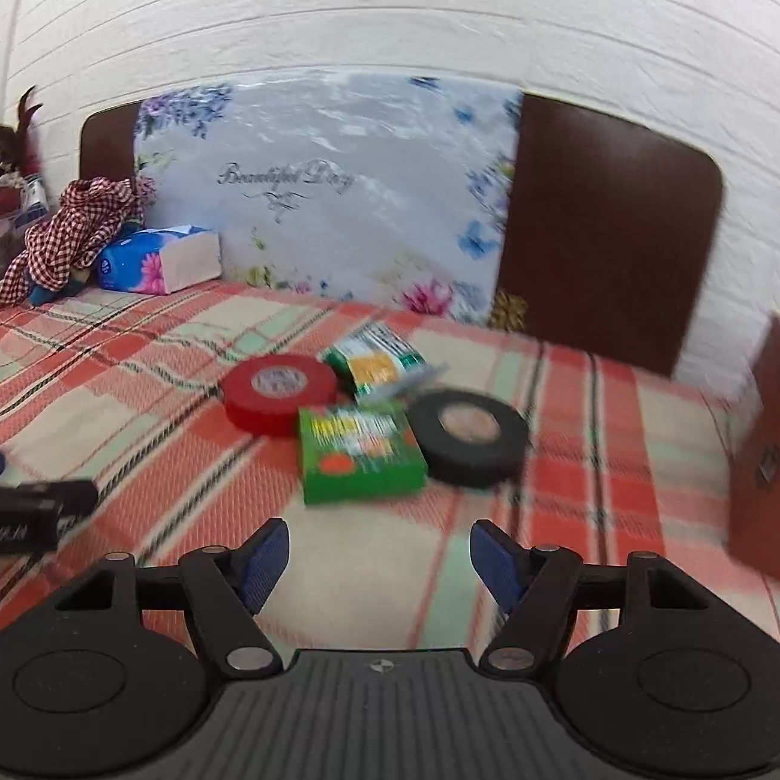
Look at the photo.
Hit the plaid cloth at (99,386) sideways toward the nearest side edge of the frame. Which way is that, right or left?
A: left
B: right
A
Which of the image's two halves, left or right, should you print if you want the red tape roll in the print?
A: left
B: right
A
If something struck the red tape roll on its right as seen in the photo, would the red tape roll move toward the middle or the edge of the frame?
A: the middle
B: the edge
B
